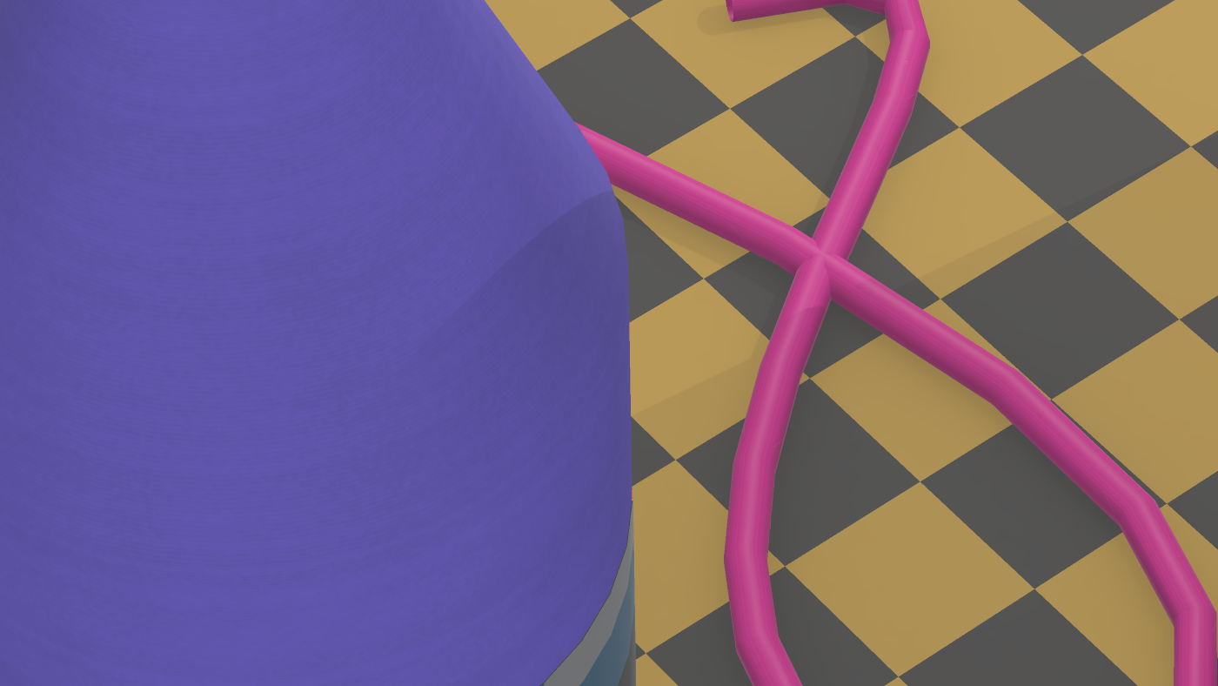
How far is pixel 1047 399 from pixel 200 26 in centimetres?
29.3

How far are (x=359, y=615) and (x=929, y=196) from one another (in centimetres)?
28.8

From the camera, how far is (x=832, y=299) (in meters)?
0.730

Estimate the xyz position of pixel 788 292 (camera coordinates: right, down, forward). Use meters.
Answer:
(0.027, -0.007, 0.728)

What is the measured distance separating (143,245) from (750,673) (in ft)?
0.810

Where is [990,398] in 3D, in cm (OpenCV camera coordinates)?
(5.6, 0.8, 71.5)

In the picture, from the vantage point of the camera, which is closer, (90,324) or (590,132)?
(90,324)

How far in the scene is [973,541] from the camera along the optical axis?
70.2cm

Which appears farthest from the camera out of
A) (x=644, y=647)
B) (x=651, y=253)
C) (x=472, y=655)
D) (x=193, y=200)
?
(x=651, y=253)

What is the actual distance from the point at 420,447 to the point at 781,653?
0.226 metres

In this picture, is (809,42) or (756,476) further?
(809,42)

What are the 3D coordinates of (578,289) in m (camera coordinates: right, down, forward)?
(-0.003, -0.005, 0.475)

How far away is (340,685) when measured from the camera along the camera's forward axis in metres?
0.479

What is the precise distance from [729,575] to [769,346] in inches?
1.70

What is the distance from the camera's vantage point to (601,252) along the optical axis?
48.1 cm

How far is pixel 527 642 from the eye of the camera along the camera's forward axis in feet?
1.612

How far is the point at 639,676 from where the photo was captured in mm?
687

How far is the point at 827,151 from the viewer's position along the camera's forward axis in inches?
29.64

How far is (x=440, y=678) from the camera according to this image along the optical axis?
484 mm

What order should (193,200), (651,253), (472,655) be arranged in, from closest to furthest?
(193,200) → (472,655) → (651,253)

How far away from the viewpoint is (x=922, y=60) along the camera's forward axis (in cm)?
75.9

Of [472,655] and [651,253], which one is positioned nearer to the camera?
[472,655]

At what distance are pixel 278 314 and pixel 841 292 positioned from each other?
283 millimetres
